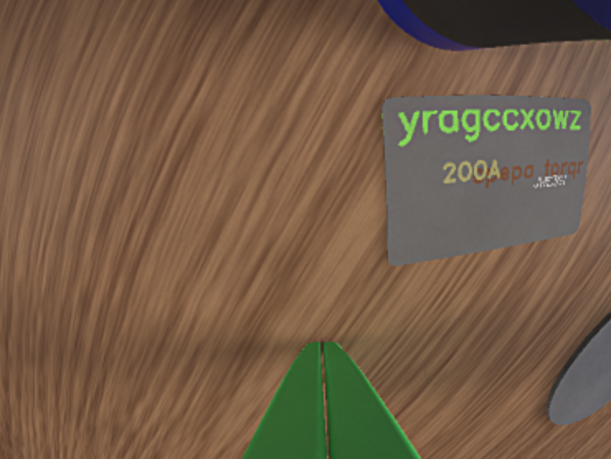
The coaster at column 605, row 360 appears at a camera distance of 153 mm.
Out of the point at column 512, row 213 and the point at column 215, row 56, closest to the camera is the point at column 215, row 56.
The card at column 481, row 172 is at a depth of 107 mm.
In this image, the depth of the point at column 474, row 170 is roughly 107 mm.
